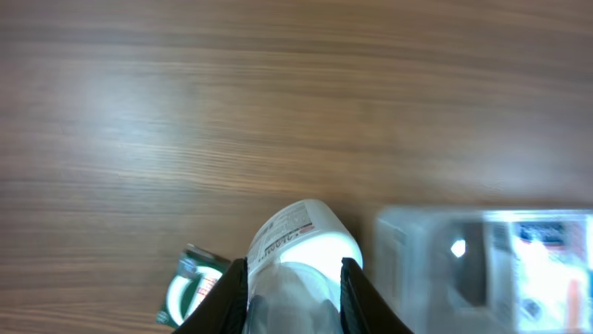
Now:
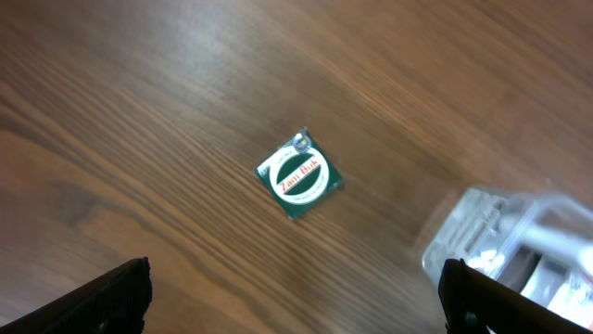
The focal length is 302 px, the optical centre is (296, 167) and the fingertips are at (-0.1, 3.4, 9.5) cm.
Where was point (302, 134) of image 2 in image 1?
[184, 259]
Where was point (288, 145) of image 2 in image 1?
[177, 275]
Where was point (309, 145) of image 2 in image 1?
[196, 265]
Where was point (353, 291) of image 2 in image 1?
out of view
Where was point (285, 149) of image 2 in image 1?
[177, 282]
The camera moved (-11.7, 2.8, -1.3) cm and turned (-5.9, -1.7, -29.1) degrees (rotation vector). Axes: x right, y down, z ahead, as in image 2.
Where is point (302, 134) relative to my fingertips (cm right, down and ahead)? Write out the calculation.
Match in image 1: (184, 259)
Lens distortion: small
Without the rotation = (184, 259) rotated by (5.9, 1.7, 29.1) degrees = (173, 165)
Disparity in x = 173 − 302 = -129 px
Pixels from centre = 173 − 296 = -123 px
Depth = (focal length × move right − pixels from centre × move ahead) ÷ disparity = (302 × (-11.7) − (-123) × (-1.3)) ÷ (-129) = (-3533.4 − 159.9) ÷ (-129) = -3693.3 ÷ (-129) = 28.6 cm
Right of the camera = (x − centre x) × depth ÷ focal length = (302 − 296) × 28.6 ÷ 302 = 0.6 cm
Down from the camera = (y − centre y) × depth ÷ focal length = (134 − 167) × 28.6 ÷ 302 = -3.1 cm
Offset = (right, down, depth) − fingertips = (0.6, -3.1, 28.6) − (-0.1, 3.4, 9.5) = (0.7, -6.5, 19.1) cm
Is that point where the fingertips would close? no
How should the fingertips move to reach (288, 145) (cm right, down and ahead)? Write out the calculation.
Match in image 1: (177, 275)
Lens distortion: small
Without the rotation = (177, 275) rotated by (5.9, 1.7, 29.1) degrees = (161, 175)
Disparity in x = 161 − 288 = -127 px
Pixels from centre = 161 − 296 = -135 px
Depth = (focal length × move right − pixels from centre × move ahead) ÷ disparity = (302 × (-11.7) − (-135) × (-1.3)) ÷ (-127) = (-3533.4 − 175.5) ÷ (-127) = -3708.9 ÷ (-127) = 29.2 cm
Right of the camera = (x − centre x) × depth ÷ focal length = (288 − 296) × 29.2 ÷ 302 = -0.8 cm
Down from the camera = (y − centre y) × depth ÷ focal length = (145 − 167) × 29.2 ÷ 302 = -2.1 cm
Offset = (right, down, depth) − fingertips = (-0.8, -2.1, 29.2) − (-0.1, 3.4, 9.5) = (-0.7, -5.5, 19.7) cm
Is that point where the fingertips would close? no
